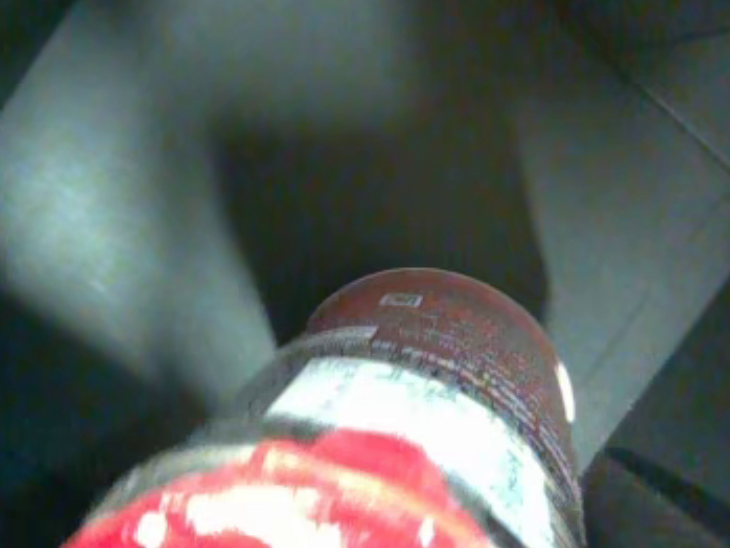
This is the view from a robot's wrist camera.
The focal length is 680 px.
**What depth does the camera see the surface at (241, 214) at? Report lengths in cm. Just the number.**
17

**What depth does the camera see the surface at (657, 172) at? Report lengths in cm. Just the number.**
21

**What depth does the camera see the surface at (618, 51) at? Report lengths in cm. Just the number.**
19

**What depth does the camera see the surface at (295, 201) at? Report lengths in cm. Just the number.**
17

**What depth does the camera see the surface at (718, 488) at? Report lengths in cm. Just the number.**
19

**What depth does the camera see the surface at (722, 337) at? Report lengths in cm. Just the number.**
21

